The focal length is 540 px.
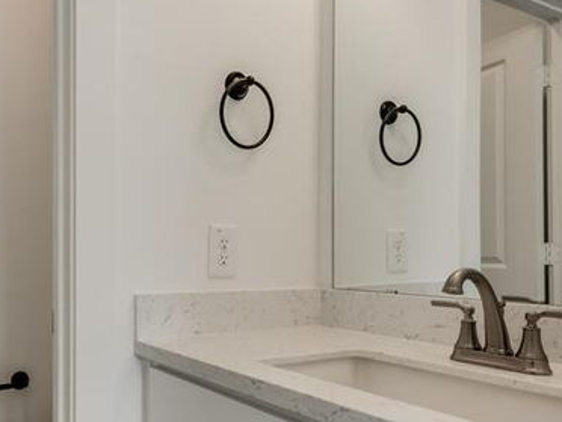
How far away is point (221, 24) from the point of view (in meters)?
1.31

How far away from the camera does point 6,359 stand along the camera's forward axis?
181 centimetres

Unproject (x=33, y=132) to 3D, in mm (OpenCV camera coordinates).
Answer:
(-968, -314, 1961)

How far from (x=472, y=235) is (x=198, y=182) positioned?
609 millimetres

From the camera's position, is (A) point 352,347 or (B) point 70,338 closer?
(B) point 70,338

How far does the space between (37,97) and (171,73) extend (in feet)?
3.41

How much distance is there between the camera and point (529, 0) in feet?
4.20

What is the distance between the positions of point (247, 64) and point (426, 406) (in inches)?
33.6

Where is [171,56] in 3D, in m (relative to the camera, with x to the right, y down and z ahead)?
(-0.26, -0.35, 1.21)

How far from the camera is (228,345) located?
1117 millimetres

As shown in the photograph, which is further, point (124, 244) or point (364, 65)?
point (364, 65)

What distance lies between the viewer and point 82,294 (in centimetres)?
102

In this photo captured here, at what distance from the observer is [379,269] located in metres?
1.44

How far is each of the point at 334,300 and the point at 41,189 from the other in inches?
48.0

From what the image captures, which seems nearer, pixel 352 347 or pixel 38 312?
pixel 352 347

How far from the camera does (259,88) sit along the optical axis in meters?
1.36

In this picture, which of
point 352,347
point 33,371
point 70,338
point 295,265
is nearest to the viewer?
point 70,338

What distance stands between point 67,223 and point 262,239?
0.51 meters

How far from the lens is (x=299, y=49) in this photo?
1498mm

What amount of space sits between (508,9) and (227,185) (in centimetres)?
67

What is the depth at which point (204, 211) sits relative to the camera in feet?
4.10

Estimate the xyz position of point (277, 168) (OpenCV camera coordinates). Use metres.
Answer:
(-0.03, -0.10, 1.42)

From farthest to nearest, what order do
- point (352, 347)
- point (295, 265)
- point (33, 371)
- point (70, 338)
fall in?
point (33, 371) → point (295, 265) → point (352, 347) → point (70, 338)
